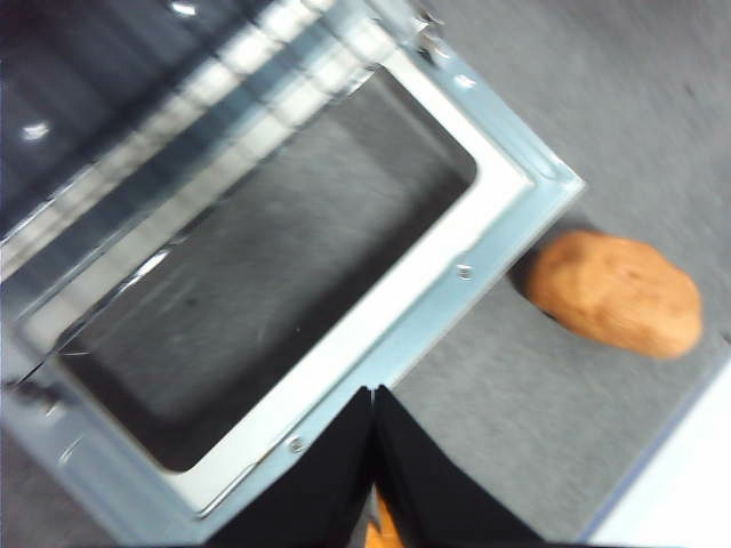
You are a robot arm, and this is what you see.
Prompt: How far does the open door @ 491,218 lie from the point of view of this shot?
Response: Roughly 28.1 cm

